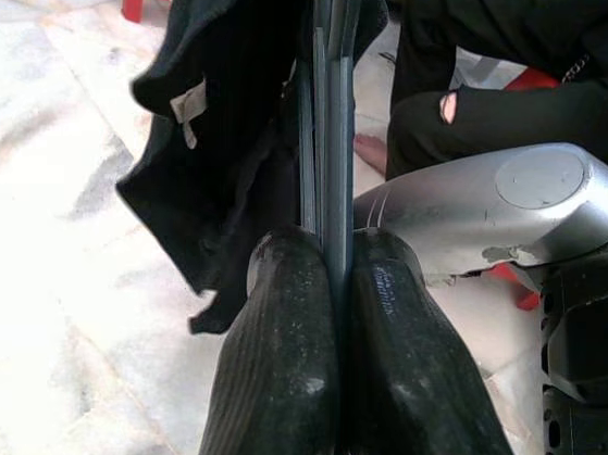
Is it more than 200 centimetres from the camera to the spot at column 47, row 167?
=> No.
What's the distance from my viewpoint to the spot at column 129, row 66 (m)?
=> Looks like 1.051 metres.
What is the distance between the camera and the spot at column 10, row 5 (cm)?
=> About 102.6 centimetres from the camera.
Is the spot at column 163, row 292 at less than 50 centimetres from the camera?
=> No.
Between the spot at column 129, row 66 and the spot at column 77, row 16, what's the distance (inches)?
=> Around 7.9 inches.
